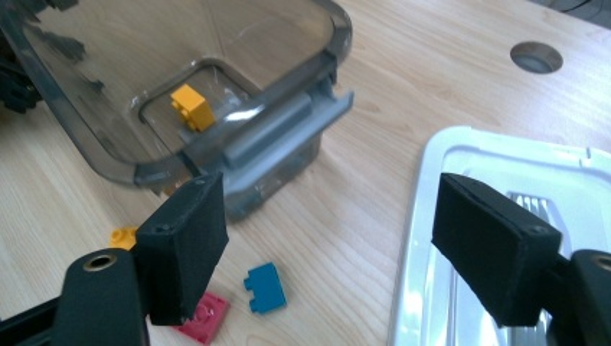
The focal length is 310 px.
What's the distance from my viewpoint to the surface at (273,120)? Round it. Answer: 17 cm
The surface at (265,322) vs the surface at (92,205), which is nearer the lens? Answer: the surface at (265,322)
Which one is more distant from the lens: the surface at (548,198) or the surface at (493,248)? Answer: the surface at (548,198)
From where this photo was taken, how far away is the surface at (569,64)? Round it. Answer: 32 cm
